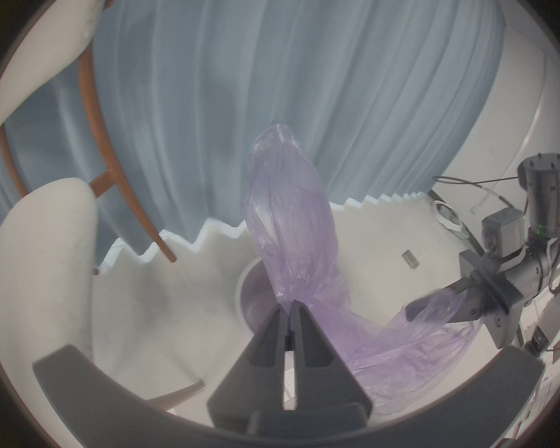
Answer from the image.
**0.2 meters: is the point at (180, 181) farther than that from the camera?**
Yes

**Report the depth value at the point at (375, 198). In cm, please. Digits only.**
102.2

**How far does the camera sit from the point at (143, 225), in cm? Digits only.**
32.7

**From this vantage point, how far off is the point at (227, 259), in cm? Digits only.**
58.1

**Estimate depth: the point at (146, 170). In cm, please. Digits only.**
32.9

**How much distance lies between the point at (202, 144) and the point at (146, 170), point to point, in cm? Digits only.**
16.5

